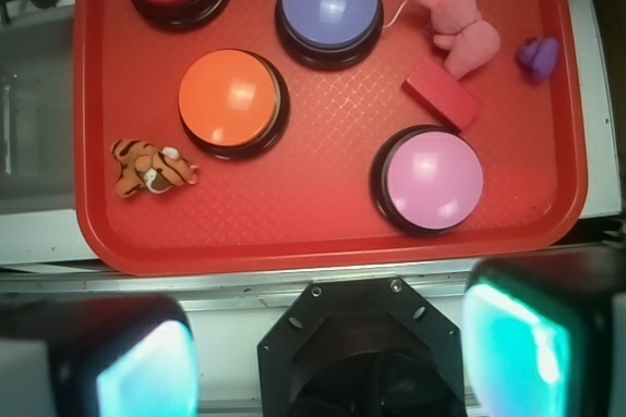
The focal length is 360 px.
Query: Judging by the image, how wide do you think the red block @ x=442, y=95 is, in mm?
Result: 31 millimeters
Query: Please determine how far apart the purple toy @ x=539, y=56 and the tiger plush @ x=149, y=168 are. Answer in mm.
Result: 305 millimeters
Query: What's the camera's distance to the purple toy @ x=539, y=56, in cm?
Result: 27.1 centimeters
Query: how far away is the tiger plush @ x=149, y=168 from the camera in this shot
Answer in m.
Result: 0.253 meters
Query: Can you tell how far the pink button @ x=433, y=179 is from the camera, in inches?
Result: 10.0 inches
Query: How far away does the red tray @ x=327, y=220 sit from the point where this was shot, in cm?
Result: 28.1 centimeters
